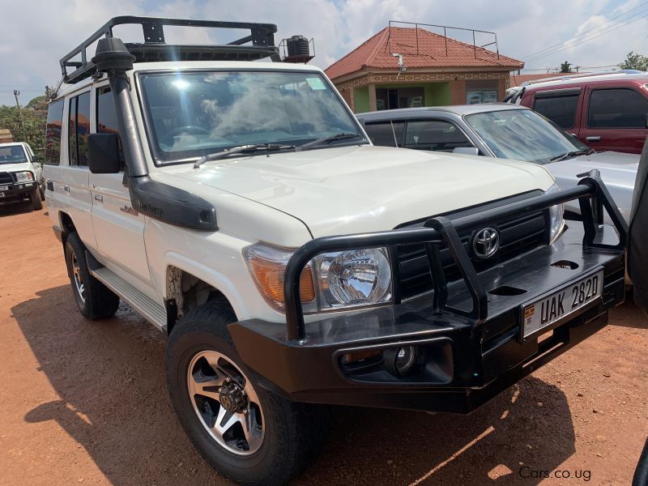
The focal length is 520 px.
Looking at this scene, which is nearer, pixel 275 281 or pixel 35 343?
pixel 275 281

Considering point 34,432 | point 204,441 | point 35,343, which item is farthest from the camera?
point 35,343

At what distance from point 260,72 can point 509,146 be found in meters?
2.75

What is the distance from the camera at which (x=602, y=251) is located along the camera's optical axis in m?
2.48

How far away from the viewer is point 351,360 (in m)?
1.93

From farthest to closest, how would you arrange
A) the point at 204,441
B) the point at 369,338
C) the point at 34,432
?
1. the point at 34,432
2. the point at 204,441
3. the point at 369,338

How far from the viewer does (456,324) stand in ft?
6.04

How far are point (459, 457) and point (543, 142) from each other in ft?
12.4

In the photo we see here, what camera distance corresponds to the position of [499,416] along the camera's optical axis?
115 inches

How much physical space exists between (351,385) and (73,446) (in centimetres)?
204

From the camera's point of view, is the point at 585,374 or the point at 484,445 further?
the point at 585,374

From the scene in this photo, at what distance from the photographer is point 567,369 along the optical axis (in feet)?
11.1

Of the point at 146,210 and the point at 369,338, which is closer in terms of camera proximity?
the point at 369,338

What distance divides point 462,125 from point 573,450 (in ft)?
11.0

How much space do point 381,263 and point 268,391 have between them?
714mm

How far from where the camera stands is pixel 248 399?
7.85 feet

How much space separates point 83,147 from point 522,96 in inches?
231

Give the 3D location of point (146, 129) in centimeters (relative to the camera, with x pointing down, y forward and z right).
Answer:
(-65, 296, -101)

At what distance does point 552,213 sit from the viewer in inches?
107

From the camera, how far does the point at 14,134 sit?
3067 centimetres

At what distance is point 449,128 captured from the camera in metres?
5.25

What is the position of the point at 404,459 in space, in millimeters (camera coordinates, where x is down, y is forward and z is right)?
(1100, 2635, 409)

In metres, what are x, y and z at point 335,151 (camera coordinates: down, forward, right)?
(-0.58, 3.29, 0.07)
